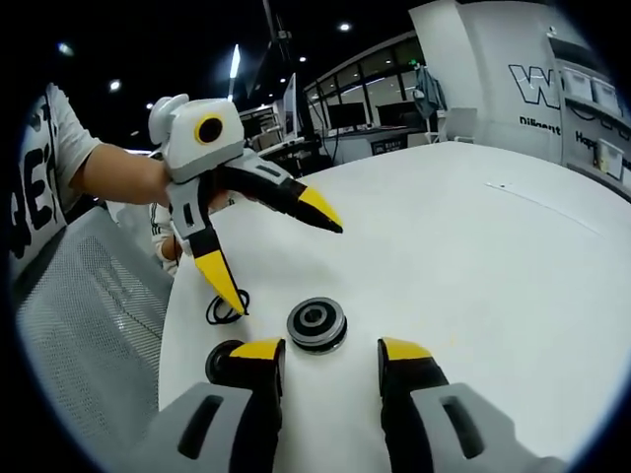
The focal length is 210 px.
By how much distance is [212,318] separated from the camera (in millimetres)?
182

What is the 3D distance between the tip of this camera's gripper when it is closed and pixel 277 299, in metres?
0.08

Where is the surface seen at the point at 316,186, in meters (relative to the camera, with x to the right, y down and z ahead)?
(-0.020, -0.135, 0.492)

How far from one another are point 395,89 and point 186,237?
3919 millimetres

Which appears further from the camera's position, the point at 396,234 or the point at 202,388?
the point at 396,234

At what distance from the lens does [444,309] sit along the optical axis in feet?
0.45

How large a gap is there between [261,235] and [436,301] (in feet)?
0.88

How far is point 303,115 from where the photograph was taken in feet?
2.12

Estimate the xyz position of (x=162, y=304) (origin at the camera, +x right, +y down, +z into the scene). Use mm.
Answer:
(-233, 88, 221)

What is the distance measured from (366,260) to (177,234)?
0.18m

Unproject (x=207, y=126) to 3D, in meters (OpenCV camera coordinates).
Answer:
(-0.096, -0.095, 0.132)

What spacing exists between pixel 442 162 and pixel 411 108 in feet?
8.64

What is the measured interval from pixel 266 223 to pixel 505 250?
1.190 ft

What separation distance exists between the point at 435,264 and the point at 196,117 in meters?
0.25

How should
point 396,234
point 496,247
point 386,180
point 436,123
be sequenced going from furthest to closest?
point 436,123
point 386,180
point 396,234
point 496,247

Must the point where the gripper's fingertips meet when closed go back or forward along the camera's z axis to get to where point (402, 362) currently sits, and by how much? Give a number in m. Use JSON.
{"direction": "back", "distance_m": 0.053}

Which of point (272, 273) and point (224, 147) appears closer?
point (224, 147)

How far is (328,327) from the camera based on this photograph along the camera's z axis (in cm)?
13.2

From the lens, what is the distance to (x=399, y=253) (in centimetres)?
20.8

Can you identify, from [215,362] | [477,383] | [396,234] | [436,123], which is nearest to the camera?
[477,383]

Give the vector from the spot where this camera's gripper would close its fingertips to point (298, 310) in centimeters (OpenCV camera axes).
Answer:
(-2.4, -1.1, 2.3)

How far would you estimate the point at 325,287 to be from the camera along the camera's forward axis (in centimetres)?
19.2

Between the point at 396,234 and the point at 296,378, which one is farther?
the point at 396,234

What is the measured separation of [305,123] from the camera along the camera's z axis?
663mm

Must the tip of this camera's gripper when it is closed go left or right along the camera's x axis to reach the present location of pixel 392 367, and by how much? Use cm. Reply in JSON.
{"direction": "right", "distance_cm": 2.3}

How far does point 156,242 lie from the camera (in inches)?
25.03

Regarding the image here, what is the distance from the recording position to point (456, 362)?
9.8cm
